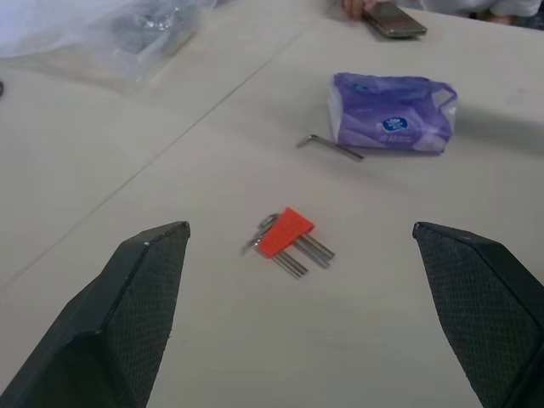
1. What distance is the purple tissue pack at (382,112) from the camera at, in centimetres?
34.8 cm
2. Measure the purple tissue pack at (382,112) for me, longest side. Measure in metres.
0.133 m
